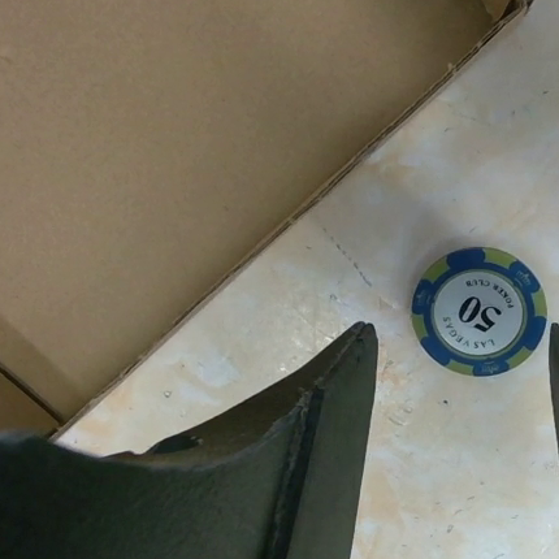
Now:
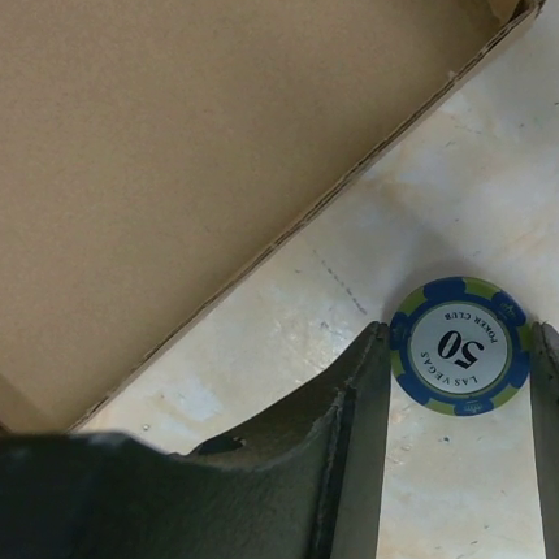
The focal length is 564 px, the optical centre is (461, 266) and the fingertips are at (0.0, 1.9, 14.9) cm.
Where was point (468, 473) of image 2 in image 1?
[466, 433]
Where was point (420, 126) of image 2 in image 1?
[421, 113]
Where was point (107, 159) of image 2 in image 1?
[132, 144]
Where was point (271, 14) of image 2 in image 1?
[284, 11]
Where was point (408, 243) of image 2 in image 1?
[410, 221]
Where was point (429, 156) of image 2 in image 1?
[429, 141]
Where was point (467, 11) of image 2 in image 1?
[463, 8]
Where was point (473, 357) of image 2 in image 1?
[491, 321]
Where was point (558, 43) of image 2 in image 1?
[546, 38]
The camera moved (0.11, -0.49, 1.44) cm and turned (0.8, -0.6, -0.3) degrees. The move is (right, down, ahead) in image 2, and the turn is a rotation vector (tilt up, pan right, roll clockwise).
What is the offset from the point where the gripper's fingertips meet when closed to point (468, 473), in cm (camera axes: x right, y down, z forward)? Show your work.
Same point in image 1: (466, 433)
Lens distortion: small
Corrected for the turn = (466, 433) rotated by (-0.8, 0.6, 0.3) degrees = (471, 442)
Disparity in y = 442 − 473 = -31 px
Pixels from centre = 442 − 266 = 176 px
Depth = (focal length × move down − pixels from centre × move ahead) ÷ disparity = (564 × (-0.49) − 176 × 1.44) ÷ (-31) = (-276.36 − 253.44) ÷ (-31) = -529.8 ÷ (-31) = 17.1 cm
Right of the camera = (x − centre x) × depth ÷ focal length = (468 − 461) × 17.1 ÷ 564 = 0.2 cm
Down from the camera = (y − centre y) × depth ÷ focal length = (473 − 266) × 17.1 ÷ 564 = 6.3 cm
From the fingertips = (right, down, depth) − fingertips = (0.2, 6.3, 17.1) − (0.0, 1.9, 14.9) = (0.2, 4.4, 2.2) cm
If I closed now, would that point be between the fingertips? no
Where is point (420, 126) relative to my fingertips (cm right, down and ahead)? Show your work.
Same point in image 1: (421, 113)
Lens distortion: small
Corrected for the turn = (421, 113) rotated by (-0.8, 0.6, 0.3) degrees = (428, 121)
Disparity in x = 428 − 420 = 8 px, too small to triangulate
Estimated depth ≈ 14.0 cm
Right of the camera = (x − centre x) × depth ÷ focal length = (420 − 461) × 14.0 ÷ 564 = -1.0 cm
Down from the camera = (y − centre y) × depth ÷ focal length = (126 − 266) × 14.0 ÷ 564 = -3.5 cm
From the fingertips = (right, down, depth) − fingertips = (-1.0, -3.5, 14.0) − (0.0, 1.9, 14.9) = (-1.0, -5.4, -0.9) cm
If I closed now, would that point be between the fingertips? no
